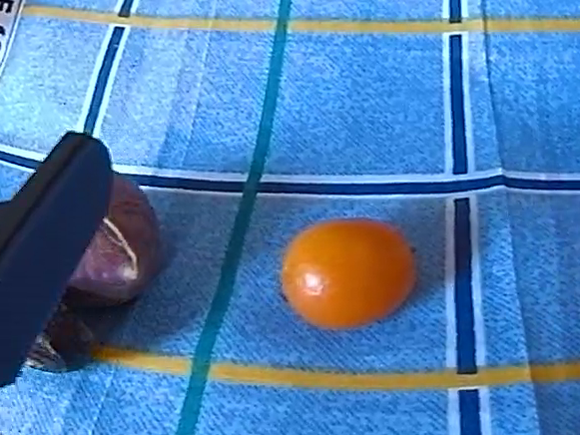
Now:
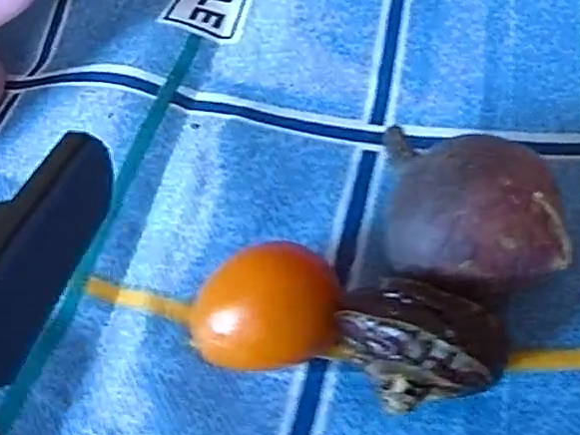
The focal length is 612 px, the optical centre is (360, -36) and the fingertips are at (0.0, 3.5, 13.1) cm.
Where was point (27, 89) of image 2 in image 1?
out of view
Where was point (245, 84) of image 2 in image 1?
out of view
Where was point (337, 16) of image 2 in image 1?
[61, 73]
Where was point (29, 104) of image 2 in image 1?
out of view
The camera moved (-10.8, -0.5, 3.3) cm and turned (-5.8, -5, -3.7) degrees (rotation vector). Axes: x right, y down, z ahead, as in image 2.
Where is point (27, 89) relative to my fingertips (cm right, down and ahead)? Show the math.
Same point in image 1: out of view, so can't triangulate
Depth: about 22.6 cm
Right of the camera: about -14.0 cm
Down from the camera: about 5.2 cm
Offset = (right, down, depth) - fingertips = (-14.0, 5.2, 22.6) - (0.0, 3.5, 13.1) = (-14.0, 1.7, 9.5) cm
If I closed now, would that point be between the fingertips? no
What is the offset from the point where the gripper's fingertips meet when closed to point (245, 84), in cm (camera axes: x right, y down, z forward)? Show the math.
Same point in image 1: out of view, so can't triangulate
Depth: about 22.3 cm
Right of the camera: about -4.3 cm
Down from the camera: about 4.5 cm
Offset = (right, down, depth) - fingertips = (-4.3, 4.5, 22.3) - (0.0, 3.5, 13.1) = (-4.3, 1.0, 9.2) cm
If I closed now, would that point be between the fingertips? no
